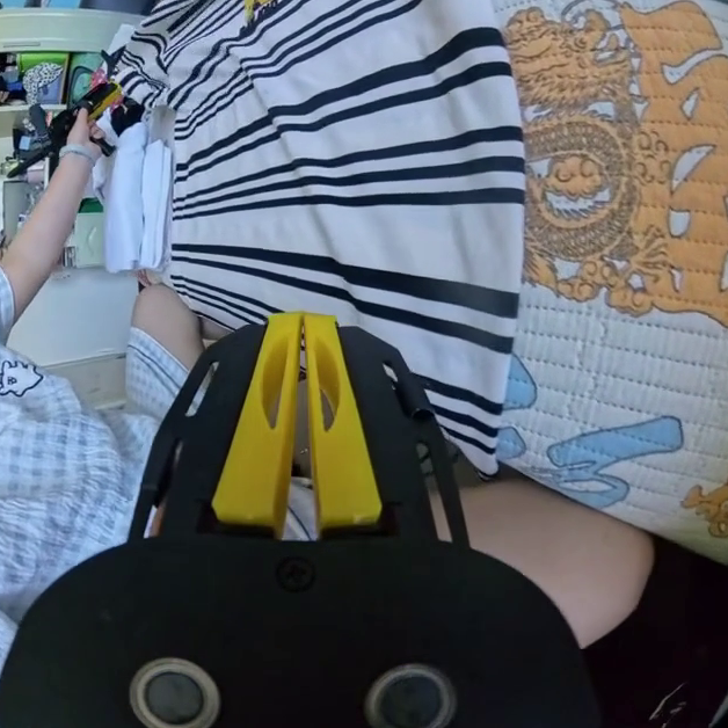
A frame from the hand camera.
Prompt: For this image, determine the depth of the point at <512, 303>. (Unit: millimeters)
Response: 143

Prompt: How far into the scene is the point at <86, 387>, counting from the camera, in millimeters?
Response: 1751

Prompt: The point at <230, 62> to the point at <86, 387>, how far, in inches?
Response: 95.4

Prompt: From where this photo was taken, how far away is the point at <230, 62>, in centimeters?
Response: 23.0

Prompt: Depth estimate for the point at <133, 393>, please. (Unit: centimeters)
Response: 44.2

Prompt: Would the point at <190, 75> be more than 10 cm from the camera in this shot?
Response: Yep

